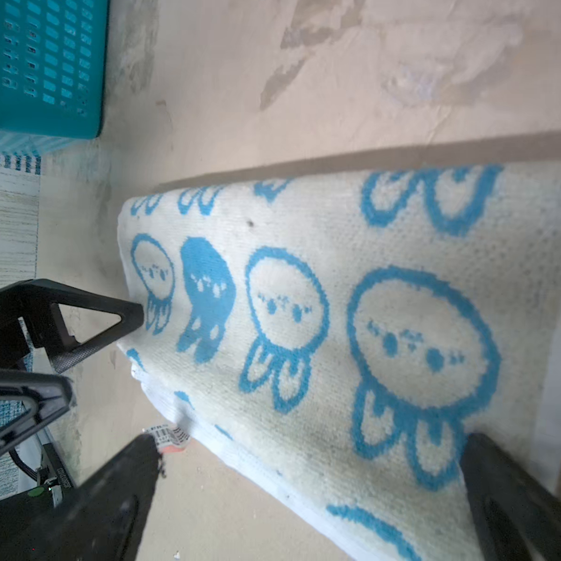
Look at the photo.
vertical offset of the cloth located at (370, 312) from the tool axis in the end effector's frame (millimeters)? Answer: The gripper should go 25 millimeters up.
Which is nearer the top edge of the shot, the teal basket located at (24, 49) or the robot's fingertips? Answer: The teal basket located at (24, 49) is nearer the top of the shot than the robot's fingertips.
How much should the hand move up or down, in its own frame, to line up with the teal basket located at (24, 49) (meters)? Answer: It's 0.127 meters up.
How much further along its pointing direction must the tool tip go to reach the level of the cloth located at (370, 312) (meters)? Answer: Close to 0.034 meters.
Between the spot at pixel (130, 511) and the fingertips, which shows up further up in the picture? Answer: The fingertips are further up in the picture.
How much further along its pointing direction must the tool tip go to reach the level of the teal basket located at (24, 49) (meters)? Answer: Close to 0.258 meters.
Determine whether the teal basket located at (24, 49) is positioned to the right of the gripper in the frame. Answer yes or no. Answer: No.
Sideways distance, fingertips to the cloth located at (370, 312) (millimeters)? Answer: 23 millimeters right, more or less.
